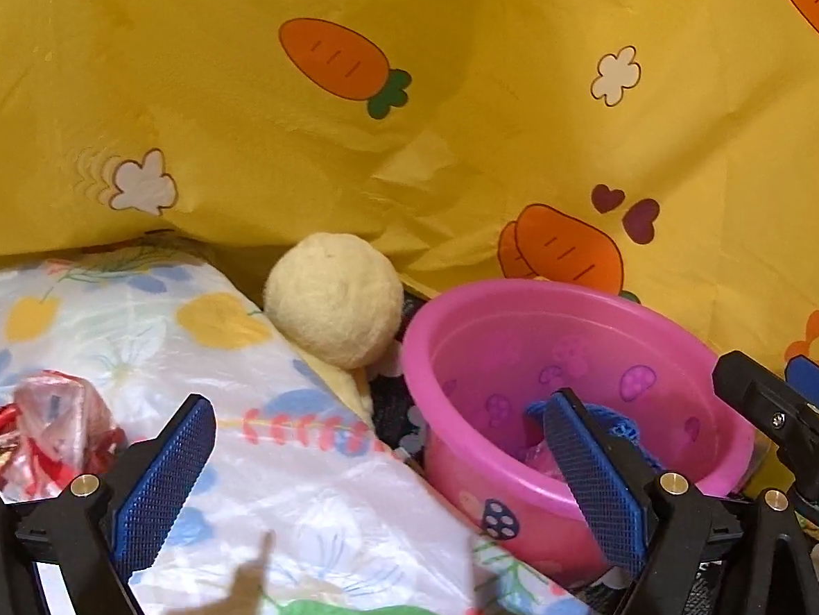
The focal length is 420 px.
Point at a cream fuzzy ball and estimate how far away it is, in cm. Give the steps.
Pixel: (333, 299)
Endpoints: (281, 257), (392, 337)
Apparent span = sqrt((392 - 281)^2 + (337 - 257)^2) = 137 px
True span ≈ 13.7 cm
Depth = focal length * true span / apparent span = 420 * 13.7 / 137 = 42.0 cm
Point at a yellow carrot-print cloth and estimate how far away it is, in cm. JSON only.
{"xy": [316, 49], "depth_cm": 40.7}
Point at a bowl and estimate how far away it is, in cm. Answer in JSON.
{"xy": [524, 320], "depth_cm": 34.2}
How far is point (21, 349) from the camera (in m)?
0.250
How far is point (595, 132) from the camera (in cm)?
37.5
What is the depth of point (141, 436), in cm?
22.0
